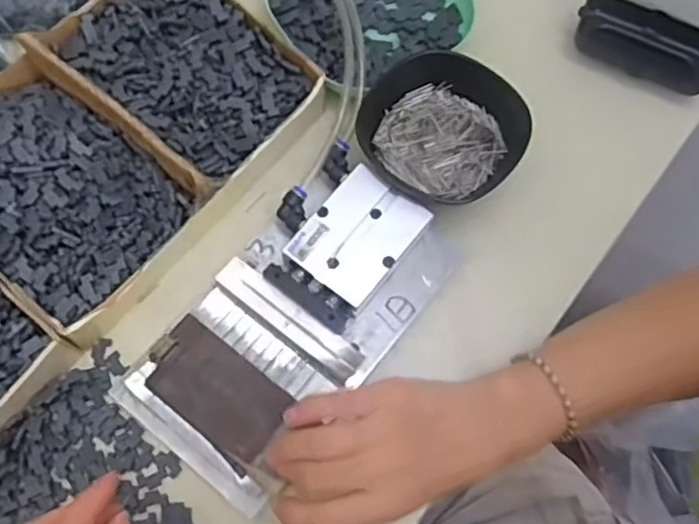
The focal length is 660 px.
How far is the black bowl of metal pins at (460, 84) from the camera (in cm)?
46.3
